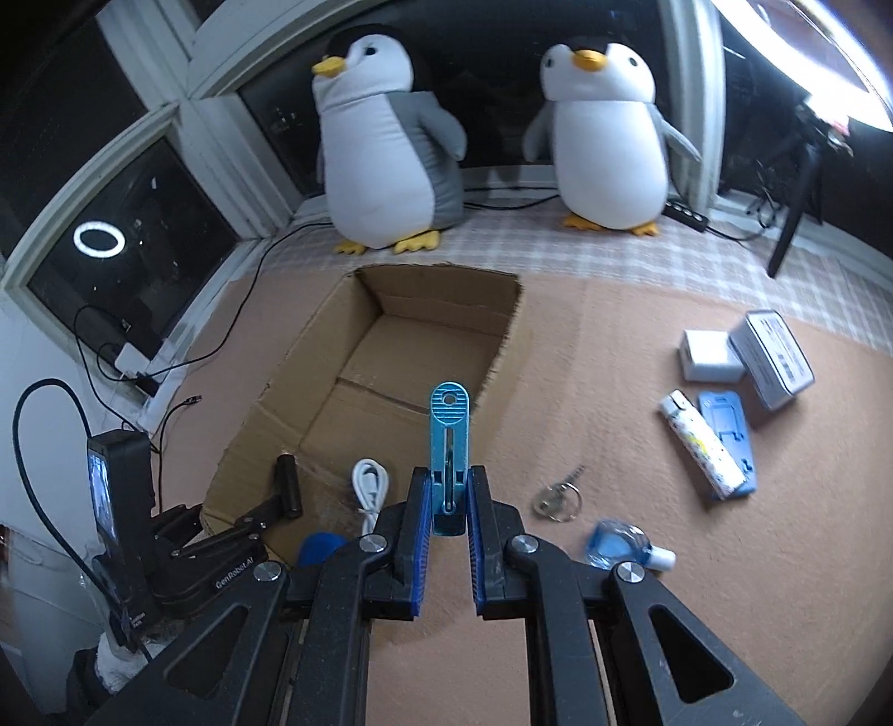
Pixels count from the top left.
Q1. Does the light blue clip miss out on being the more distant of it and the white block at (708, 359) from the lens?
A: no
B: yes
A1. B

Q2. In the OpenGL convention, where the camera looks down the negative z axis, which object has the more negative z value, the light blue clip or the white block at (708, 359)?
A: the white block
B: the light blue clip
A2. A

Q3. Assuming the lens faces south, is the white block at (708, 359) east or west of the light blue clip?
A: east
B: west
A3. B

Q4. Pushing the light blue clip away from the white block at (708, 359): left or right, camera view?
A: left
B: right
A4. A

